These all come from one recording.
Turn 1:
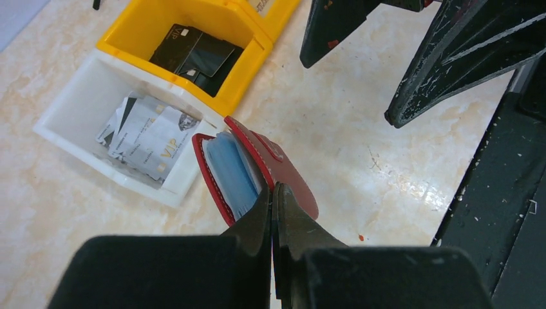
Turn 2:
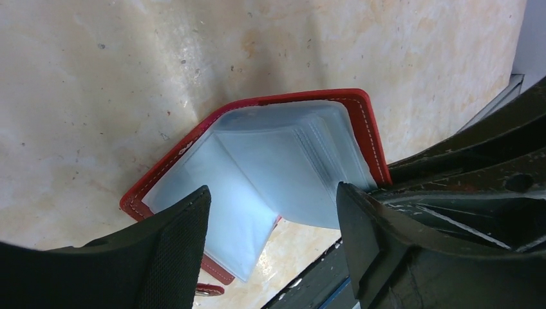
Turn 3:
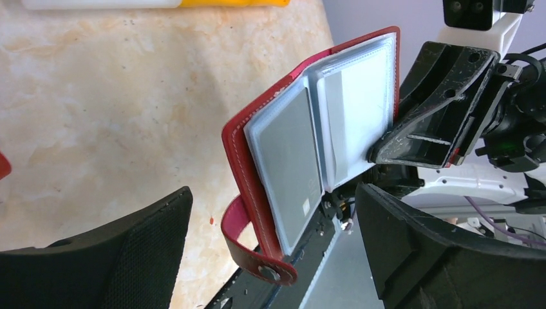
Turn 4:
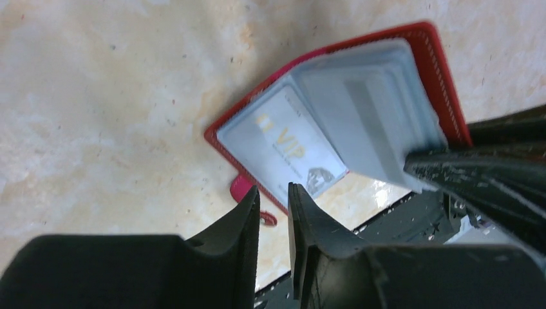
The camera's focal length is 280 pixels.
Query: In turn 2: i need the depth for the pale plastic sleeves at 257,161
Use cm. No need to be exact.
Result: roughly 16 centimeters
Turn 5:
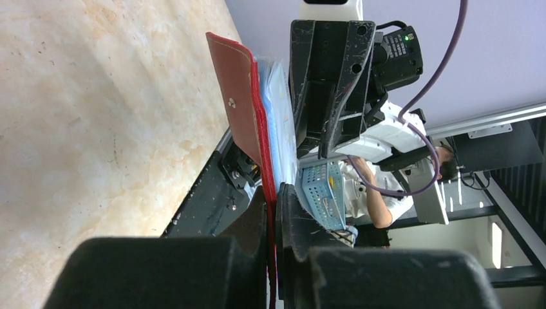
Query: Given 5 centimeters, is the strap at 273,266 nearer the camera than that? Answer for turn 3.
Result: no
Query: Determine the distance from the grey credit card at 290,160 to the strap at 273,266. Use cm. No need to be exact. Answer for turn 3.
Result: roughly 6 centimeters
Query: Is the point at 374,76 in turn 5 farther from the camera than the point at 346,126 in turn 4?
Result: yes
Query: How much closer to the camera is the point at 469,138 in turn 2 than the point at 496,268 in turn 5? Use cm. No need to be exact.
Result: 384 centimeters
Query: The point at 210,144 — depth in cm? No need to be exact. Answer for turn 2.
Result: roughly 15 centimeters
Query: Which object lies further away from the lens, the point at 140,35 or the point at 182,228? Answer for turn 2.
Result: the point at 140,35
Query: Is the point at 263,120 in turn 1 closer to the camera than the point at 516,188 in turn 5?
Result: yes
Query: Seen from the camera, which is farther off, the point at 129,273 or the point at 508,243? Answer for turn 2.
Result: the point at 508,243
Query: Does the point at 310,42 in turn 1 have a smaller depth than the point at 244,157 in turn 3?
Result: no
